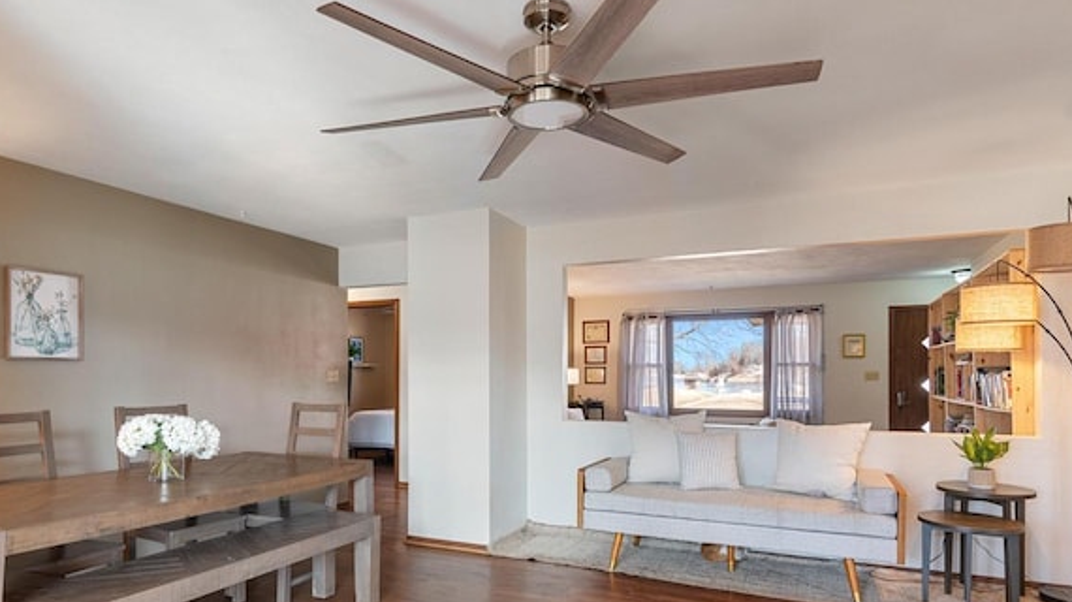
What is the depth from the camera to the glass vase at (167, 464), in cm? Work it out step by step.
Opposite edges: (149, 466), (185, 466)
True size across the view: about 15.6 cm
Apparent size = 185 - 149 = 36 px
Focal length: about 640 px
Depth = focal length * true size / apparent size = 640 * 15.6 / 36 = 277.3 cm
